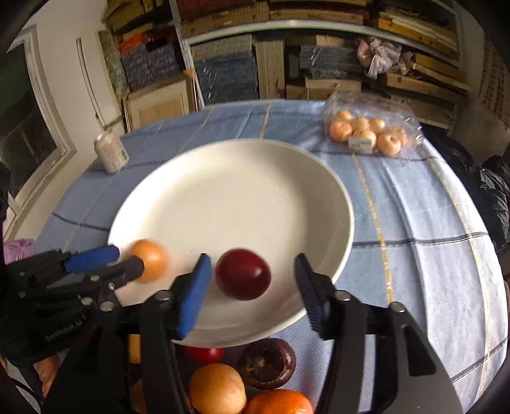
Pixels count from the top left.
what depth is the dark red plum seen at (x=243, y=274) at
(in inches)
4.9 in.

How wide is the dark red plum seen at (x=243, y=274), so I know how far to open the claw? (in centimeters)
4.0 cm.

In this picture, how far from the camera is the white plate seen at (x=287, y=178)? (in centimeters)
23.6 cm.

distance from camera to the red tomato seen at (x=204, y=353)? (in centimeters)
11.0 cm.

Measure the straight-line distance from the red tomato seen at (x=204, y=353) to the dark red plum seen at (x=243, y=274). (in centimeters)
6.9 cm.

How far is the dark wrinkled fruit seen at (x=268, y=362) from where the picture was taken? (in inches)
4.0 in.

